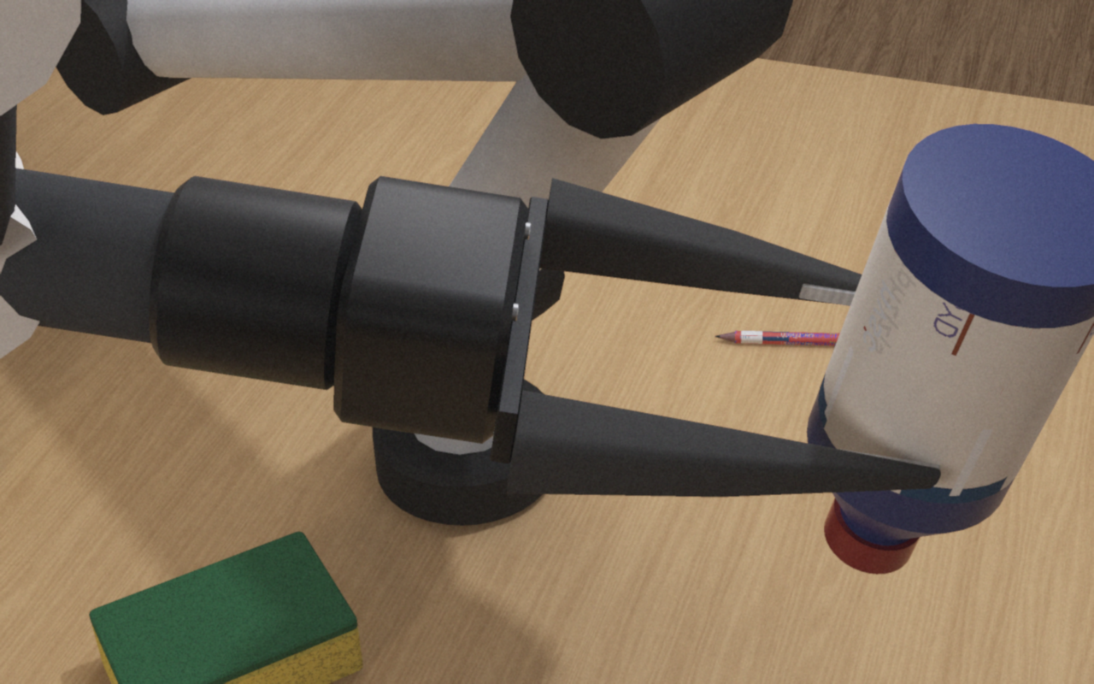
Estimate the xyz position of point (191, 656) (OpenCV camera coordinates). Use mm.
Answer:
(-159, 140, 706)

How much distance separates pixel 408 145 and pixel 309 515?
0.380 meters

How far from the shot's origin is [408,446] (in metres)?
0.815

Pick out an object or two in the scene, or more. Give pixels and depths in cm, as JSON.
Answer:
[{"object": "sponge", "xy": [234, 623], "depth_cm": 72.1}]

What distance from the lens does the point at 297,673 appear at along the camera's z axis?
719 mm

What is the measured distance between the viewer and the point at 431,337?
0.431 meters

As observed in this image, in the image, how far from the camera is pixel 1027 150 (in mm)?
432

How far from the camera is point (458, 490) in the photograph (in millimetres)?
798

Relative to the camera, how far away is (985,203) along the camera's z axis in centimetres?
41.4

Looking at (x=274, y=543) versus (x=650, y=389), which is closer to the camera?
(x=274, y=543)

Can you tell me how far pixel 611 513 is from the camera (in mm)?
824

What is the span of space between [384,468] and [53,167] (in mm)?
438

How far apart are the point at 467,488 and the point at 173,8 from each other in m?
0.286

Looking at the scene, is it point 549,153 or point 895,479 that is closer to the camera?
point 895,479

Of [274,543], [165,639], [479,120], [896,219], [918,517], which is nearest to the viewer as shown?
[896,219]

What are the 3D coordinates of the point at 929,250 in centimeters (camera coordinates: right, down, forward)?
(9.8, -2.4, 40.5)

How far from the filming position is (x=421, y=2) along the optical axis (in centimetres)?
66.0

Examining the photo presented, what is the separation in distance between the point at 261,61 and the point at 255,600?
257 mm
